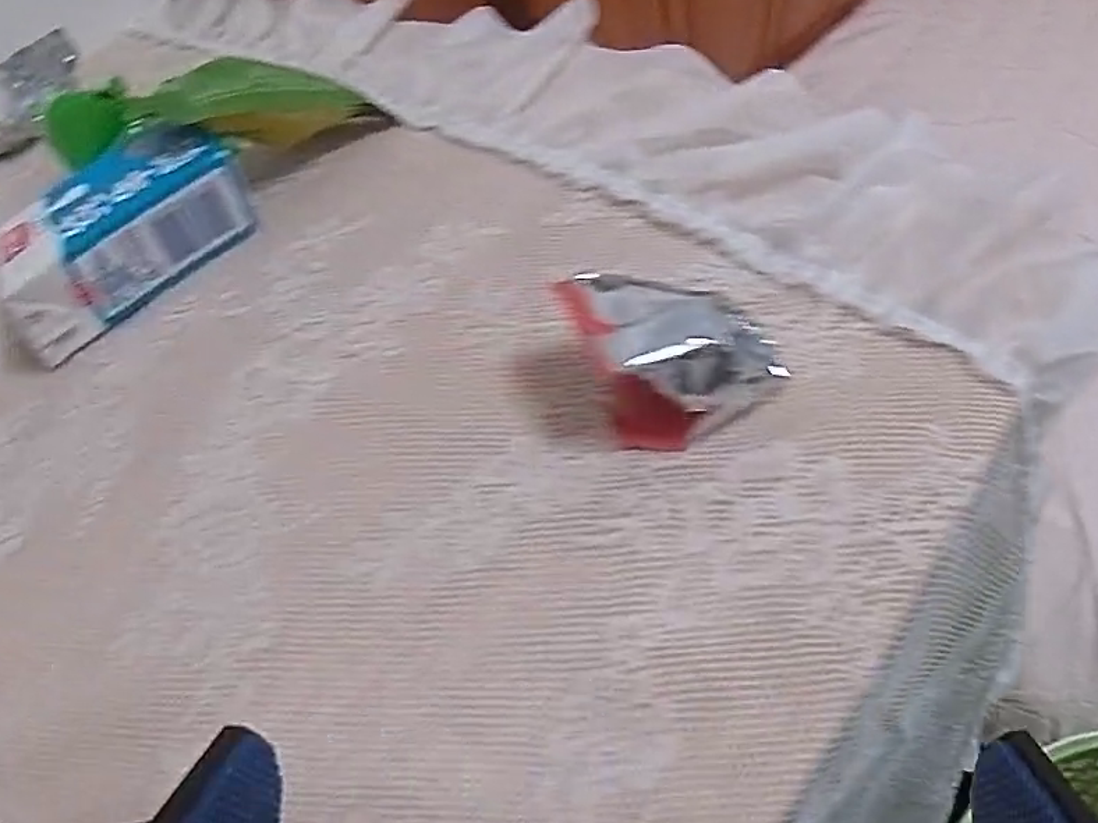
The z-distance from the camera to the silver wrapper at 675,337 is 0.224 m.
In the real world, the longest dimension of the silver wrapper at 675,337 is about 0.060 m.
